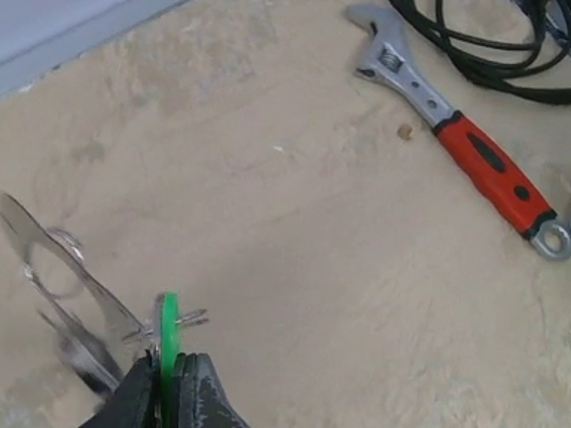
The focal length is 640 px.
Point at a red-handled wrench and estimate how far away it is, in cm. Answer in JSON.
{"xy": [387, 66], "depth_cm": 50.5}
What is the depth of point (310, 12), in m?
0.526
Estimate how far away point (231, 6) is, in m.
0.516
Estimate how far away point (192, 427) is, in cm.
9.8
